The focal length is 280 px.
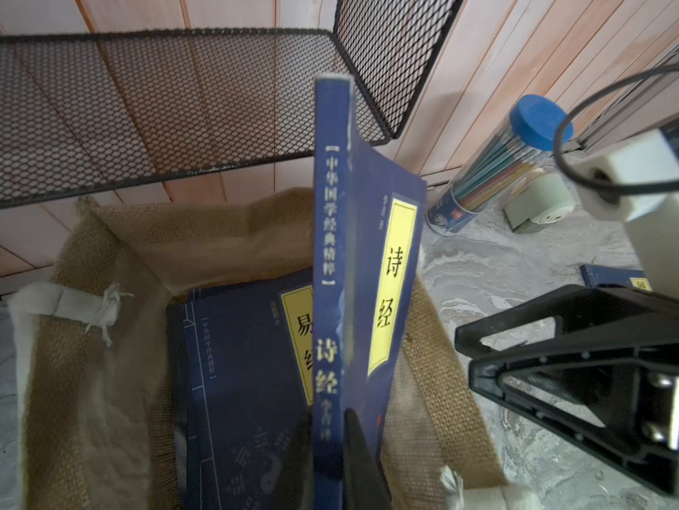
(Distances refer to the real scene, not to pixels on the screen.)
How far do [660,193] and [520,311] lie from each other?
0.090m

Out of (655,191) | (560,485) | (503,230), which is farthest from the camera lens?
(503,230)

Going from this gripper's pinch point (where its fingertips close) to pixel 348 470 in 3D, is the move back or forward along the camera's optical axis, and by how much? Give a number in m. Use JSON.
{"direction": "back", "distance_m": 0.027}

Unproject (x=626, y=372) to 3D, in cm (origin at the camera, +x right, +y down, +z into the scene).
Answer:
(12.2, 4.7, 12.6)

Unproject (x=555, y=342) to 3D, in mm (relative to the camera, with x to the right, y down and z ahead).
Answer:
(104, 40, 142)

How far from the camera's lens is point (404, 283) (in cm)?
14.7

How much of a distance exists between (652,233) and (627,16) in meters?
0.518

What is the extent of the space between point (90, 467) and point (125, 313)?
0.080m

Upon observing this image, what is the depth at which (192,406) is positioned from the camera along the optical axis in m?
0.227

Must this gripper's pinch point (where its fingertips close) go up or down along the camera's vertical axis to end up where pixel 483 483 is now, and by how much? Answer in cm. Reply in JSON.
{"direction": "down", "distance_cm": 6.1}

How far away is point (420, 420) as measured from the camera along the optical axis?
0.176m

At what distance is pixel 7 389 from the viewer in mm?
285

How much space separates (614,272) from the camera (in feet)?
1.727

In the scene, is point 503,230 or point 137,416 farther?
point 503,230

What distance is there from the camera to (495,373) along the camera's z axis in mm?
153

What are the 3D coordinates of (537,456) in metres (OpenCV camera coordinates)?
(0.257, 0.246, 0.377)

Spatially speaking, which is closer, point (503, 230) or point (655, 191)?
point (655, 191)

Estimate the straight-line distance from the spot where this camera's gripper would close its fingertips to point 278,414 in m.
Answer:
0.162

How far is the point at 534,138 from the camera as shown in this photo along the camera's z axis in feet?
1.041

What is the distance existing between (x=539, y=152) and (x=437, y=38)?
0.254m

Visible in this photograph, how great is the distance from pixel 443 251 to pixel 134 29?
446 mm

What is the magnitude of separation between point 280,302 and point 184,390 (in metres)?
0.105

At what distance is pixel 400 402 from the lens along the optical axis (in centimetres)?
18.4

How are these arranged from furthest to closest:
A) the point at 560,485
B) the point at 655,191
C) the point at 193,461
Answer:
the point at 560,485
the point at 193,461
the point at 655,191

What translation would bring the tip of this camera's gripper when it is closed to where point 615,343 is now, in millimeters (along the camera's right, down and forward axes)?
(119, -18, 29)

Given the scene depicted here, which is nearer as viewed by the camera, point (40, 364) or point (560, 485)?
point (40, 364)

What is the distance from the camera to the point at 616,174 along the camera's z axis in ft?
0.418
